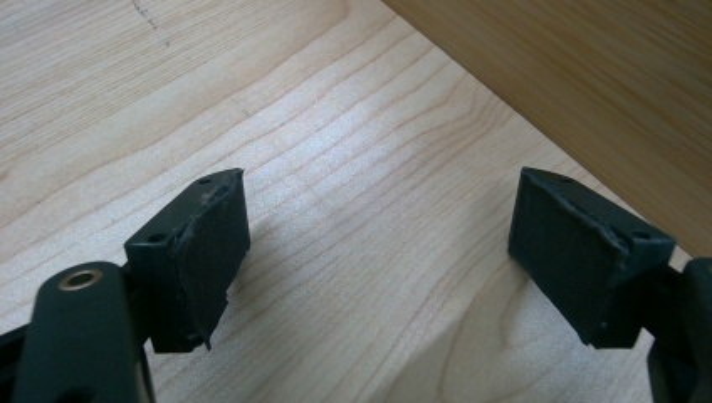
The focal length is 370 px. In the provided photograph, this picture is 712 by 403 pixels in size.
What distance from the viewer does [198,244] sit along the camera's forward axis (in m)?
0.070

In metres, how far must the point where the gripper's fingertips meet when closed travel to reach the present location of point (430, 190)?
0.017

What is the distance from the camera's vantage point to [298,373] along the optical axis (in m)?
0.088

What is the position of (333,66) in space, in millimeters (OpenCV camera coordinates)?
(-8, -48, 128)

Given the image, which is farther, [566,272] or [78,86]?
[78,86]

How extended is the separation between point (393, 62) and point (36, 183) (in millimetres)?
119

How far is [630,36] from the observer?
3.21 inches

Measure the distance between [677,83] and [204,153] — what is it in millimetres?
123

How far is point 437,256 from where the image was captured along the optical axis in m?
0.100

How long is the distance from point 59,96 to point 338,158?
0.097m

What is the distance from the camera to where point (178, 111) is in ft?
0.392

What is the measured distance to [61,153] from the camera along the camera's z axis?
112 mm

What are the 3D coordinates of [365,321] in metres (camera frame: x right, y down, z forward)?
(0.002, 0.030, 0.093)

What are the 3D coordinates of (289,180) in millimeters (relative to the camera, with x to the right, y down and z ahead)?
(-20, -6, 109)

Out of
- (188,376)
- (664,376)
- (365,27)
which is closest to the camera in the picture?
(664,376)

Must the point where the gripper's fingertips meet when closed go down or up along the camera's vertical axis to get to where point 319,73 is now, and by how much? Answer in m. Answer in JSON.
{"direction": "up", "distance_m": 0.040}

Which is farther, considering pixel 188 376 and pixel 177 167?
pixel 177 167

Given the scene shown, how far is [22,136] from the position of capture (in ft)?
0.375

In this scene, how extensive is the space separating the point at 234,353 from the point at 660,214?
4.72 inches

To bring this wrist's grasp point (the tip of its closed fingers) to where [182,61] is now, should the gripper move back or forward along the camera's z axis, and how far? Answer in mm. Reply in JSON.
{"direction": "forward", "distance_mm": 21}

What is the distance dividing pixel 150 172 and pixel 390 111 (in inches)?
3.04

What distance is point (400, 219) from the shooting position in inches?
4.11

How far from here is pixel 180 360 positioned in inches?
3.48

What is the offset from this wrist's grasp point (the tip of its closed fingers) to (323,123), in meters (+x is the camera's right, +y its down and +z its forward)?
(-0.015, -0.021, 0.010)

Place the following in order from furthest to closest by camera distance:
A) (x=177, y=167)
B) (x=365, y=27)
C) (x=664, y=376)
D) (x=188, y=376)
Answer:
(x=365, y=27), (x=177, y=167), (x=188, y=376), (x=664, y=376)

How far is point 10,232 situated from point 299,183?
81mm
